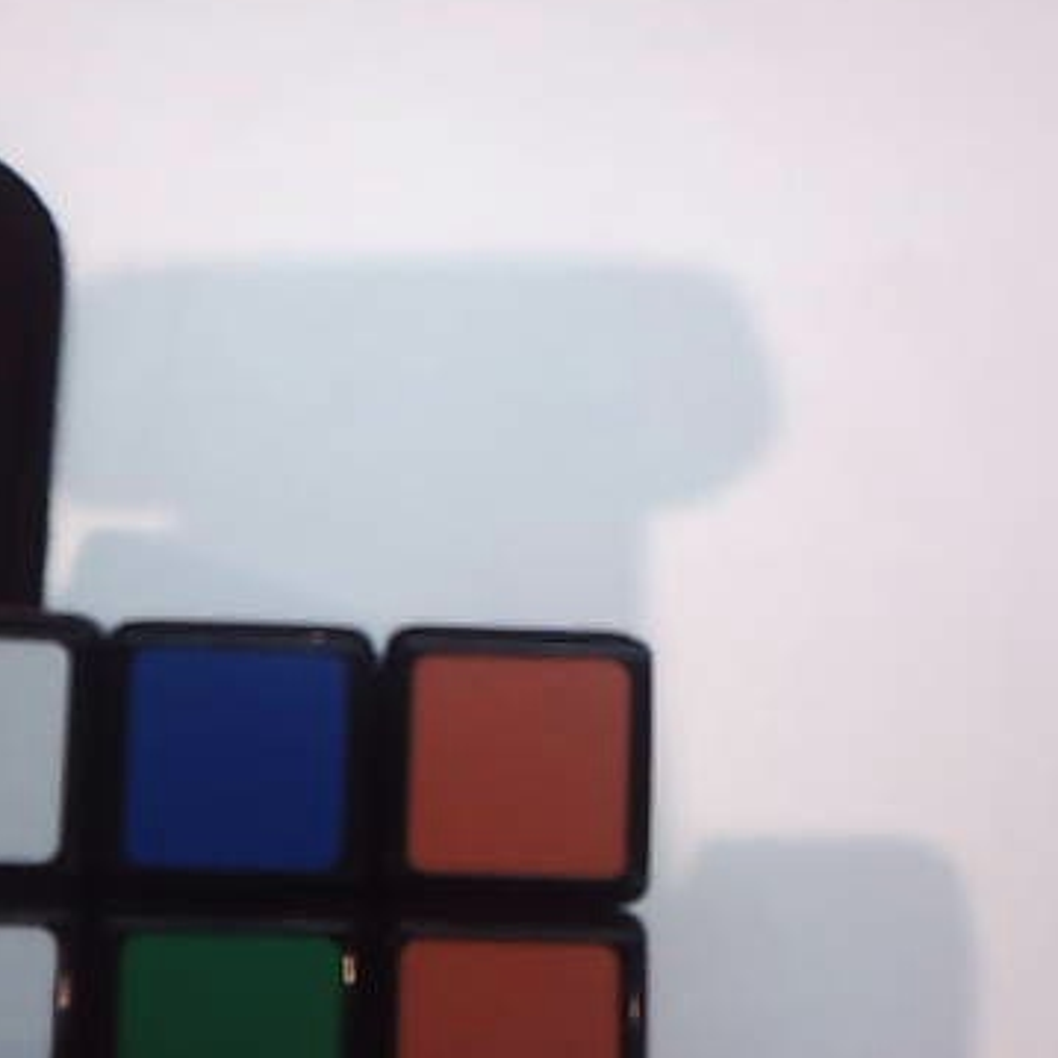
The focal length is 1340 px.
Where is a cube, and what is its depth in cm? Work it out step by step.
Position in the image: (231, 982)
Edges: (115, 1045), (339, 1050)
Apparent size = √((339 - 115)² + (1050 - 1045)²) = 224 px
True size ≈ 1.6 cm
Distance = focal length × true size / apparent size = 1340 × 1.6 / 224 = 9.6 cm
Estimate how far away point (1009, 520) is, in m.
0.158
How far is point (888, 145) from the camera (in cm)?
15.8
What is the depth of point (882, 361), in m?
0.158
